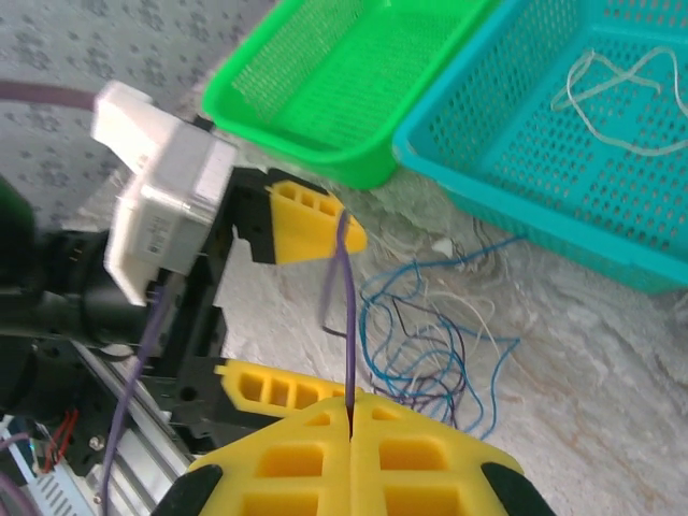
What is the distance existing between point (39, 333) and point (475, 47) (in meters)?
0.388

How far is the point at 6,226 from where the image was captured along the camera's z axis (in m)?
0.165

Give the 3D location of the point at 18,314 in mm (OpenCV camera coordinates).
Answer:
(-150, 26, 191)

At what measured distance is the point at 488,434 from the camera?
322mm

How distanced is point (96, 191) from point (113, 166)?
9.5 cm

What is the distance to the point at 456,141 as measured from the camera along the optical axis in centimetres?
40.2

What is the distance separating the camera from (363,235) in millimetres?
251

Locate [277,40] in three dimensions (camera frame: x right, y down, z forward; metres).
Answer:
(-0.086, -0.278, 0.532)

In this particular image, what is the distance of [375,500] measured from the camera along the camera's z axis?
0.055 metres

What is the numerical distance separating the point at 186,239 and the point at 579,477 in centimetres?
30.7

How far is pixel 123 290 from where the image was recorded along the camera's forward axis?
0.617 feet

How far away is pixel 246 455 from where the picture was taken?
2.65 inches

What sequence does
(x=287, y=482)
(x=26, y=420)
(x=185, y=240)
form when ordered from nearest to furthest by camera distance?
(x=287, y=482) < (x=185, y=240) < (x=26, y=420)

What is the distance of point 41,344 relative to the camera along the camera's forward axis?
478 mm

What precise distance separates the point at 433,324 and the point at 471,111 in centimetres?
20.7

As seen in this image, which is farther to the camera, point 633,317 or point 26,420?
point 26,420

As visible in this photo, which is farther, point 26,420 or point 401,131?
point 26,420

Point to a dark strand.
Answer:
(346, 302)
